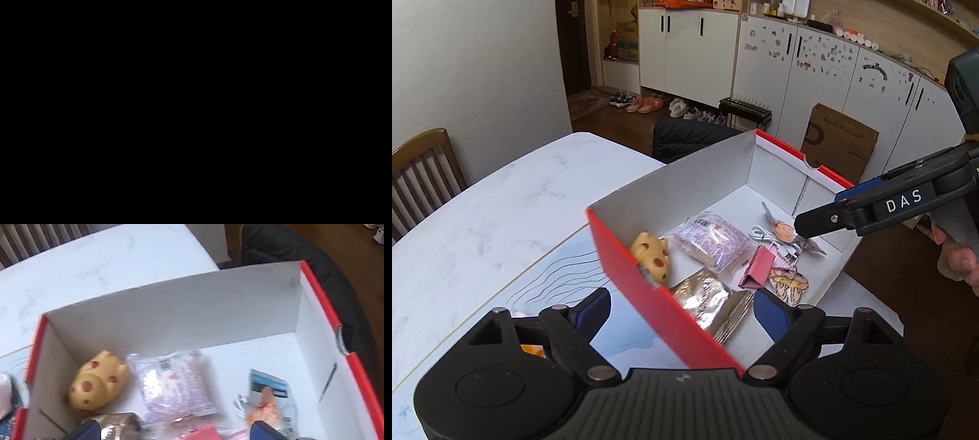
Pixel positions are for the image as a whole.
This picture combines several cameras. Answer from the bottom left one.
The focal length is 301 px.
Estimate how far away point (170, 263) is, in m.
0.485
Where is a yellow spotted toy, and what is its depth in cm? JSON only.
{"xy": [99, 380], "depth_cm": 30.8}
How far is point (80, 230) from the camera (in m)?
1.147
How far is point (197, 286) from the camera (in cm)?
29.1
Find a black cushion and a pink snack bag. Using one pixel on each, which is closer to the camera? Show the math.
Black cushion: at (316, 257), depth: about 36.5 cm
Pink snack bag: at (174, 388), depth: about 28.7 cm
Comparison: 28.7 < 36.5
Answer: pink snack bag
